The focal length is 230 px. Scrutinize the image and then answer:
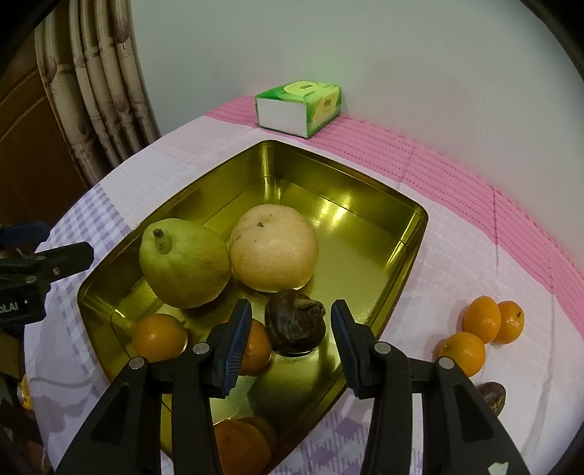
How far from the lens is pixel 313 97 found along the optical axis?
0.277m

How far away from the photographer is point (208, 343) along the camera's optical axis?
80 millimetres

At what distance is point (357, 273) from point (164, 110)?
999 mm

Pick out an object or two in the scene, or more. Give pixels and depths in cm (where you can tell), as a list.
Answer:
- oranges (482, 323)
- dark fruit (294, 322): 12.2 cm
- gold tin (416, 234)

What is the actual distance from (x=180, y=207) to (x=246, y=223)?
0.232 feet

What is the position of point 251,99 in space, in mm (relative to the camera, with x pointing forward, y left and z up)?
(435, 90, 341)

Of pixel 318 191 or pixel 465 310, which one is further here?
pixel 318 191

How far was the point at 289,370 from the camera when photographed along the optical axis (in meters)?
0.134

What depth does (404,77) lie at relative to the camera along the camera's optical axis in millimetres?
248

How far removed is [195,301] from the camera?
0.134m

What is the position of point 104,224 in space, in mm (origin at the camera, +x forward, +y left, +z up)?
(215, 239, 28)

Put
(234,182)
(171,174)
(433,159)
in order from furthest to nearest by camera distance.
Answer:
(433,159)
(171,174)
(234,182)

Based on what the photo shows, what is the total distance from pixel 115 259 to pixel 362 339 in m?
0.176

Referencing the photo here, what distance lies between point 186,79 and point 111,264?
2.284 feet

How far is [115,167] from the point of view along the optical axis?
29.67 inches

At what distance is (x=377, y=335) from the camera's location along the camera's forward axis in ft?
0.332

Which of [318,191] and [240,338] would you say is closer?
[240,338]

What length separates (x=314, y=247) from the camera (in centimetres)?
15.2
